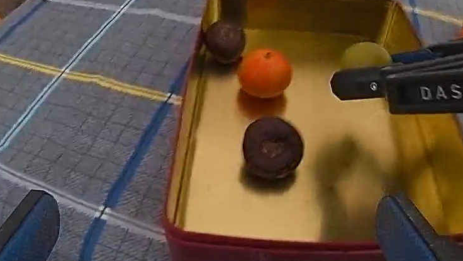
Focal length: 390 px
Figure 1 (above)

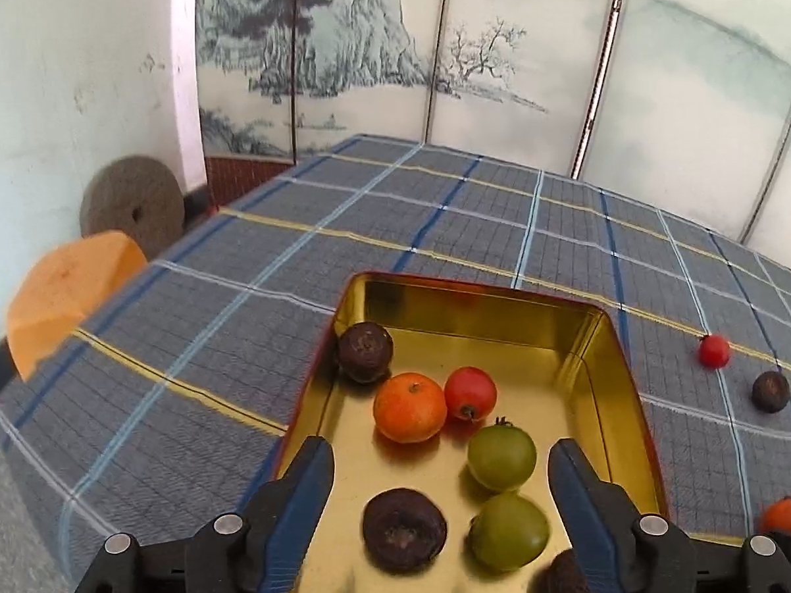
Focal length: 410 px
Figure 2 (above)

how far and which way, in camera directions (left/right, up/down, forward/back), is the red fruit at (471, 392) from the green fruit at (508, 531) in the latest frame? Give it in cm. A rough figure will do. 1 cm left, 5 cm up, 7 cm forward
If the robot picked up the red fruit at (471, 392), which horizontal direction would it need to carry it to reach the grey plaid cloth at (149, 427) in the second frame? left
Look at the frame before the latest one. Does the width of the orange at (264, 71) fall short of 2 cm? nope
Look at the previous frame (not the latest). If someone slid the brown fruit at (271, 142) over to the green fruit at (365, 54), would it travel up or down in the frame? up
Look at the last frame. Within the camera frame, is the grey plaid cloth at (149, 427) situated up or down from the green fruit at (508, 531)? up
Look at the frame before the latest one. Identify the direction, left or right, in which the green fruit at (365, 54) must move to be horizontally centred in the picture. left
